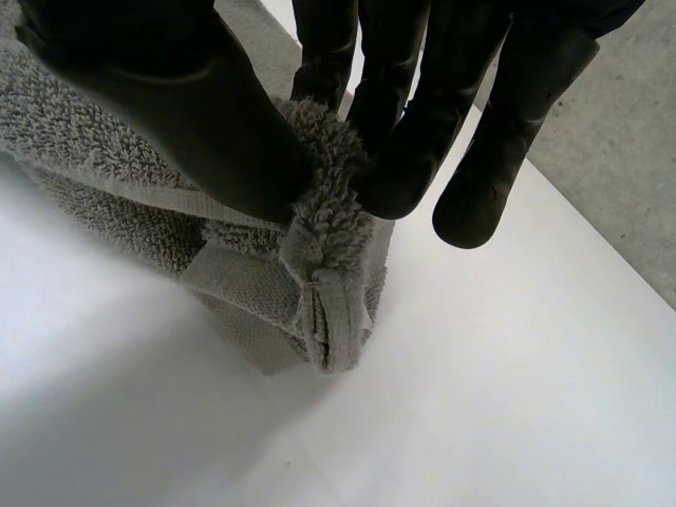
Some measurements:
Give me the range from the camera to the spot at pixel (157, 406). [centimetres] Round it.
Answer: about 16 centimetres
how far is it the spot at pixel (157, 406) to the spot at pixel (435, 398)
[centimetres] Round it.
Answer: about 15 centimetres
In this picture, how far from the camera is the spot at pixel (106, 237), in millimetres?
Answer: about 186 millimetres
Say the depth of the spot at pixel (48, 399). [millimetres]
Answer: about 144 millimetres
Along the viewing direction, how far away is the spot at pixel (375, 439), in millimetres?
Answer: about 200 millimetres
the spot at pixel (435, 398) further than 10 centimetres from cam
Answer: yes
